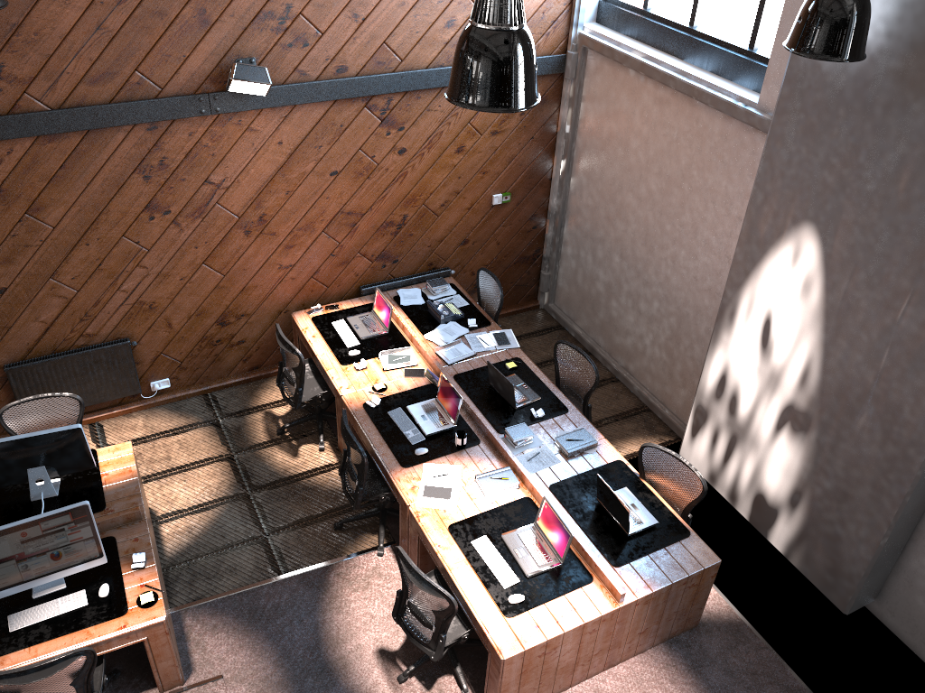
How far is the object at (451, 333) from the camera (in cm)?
754.1
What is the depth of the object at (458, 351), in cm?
727.6
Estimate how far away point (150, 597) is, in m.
5.022
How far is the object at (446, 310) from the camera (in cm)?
775.4
